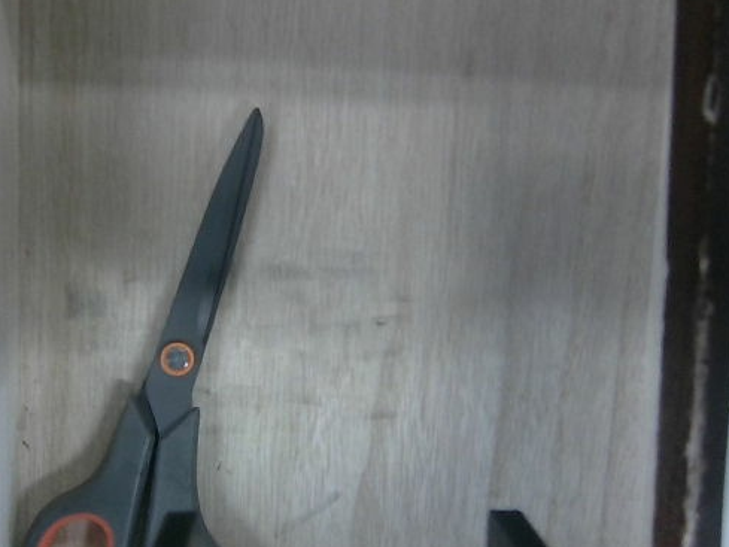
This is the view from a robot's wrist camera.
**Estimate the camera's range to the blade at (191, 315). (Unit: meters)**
0.22 m

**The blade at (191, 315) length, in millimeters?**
97 mm

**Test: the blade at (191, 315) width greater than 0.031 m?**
nope

